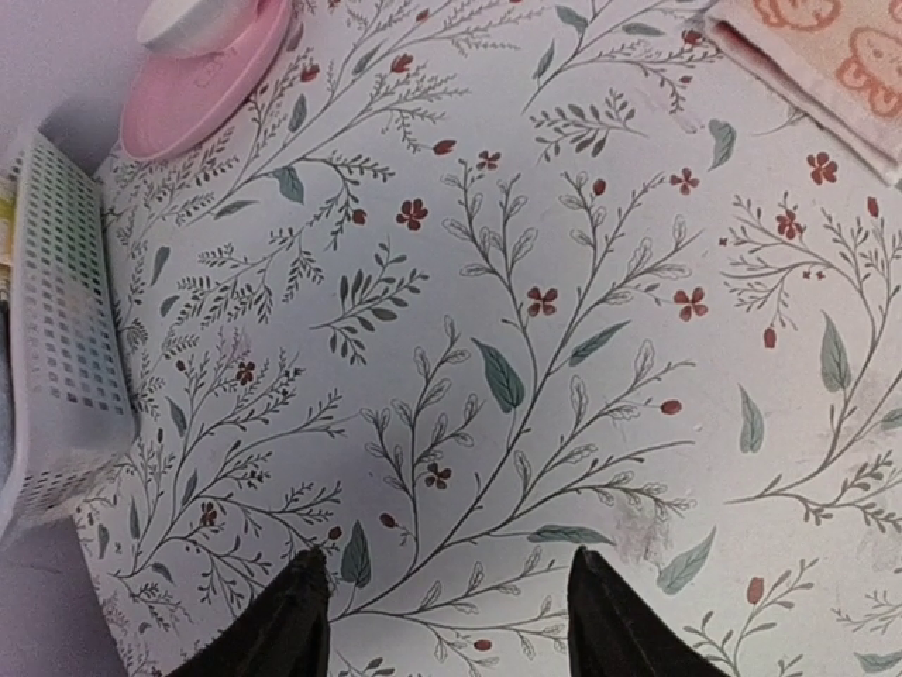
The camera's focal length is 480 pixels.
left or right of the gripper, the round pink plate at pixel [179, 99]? Pretty sure it's left.
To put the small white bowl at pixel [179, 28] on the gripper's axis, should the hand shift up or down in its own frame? In gripper coordinates, the vertical direction toward the small white bowl at pixel [179, 28] is up.
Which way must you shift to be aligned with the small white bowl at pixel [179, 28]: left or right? I'm going with left.
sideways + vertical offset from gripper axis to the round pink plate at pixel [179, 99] Move 234 mm to the left and 123 mm up.
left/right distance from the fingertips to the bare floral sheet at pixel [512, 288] That's 28 mm to the right.
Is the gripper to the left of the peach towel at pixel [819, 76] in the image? Yes.
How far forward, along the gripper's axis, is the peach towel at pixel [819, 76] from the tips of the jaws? Roughly 131 mm ahead of the tips.
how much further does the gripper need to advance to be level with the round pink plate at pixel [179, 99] About 332 mm along the axis.
